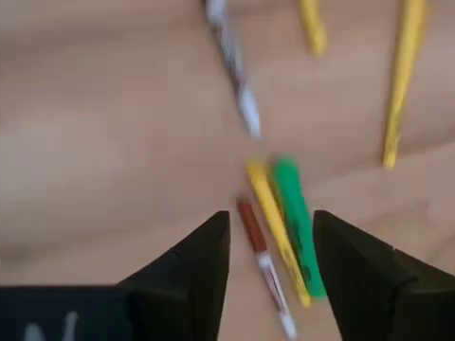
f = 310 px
is the yellow marker located at (257, 170) farther than 20 centimetres from the gripper fingertips, measured straight-line?
Answer:
No.
Quick check: if the gripper pushes 5 centimetres straight ahead, do the fingertips go beyond the teal marker located at (284, 170)?
Answer:
No.
Which side of the teal marker located at (284, 170) are the gripper jaws on in the image, right or left?
Answer:
left
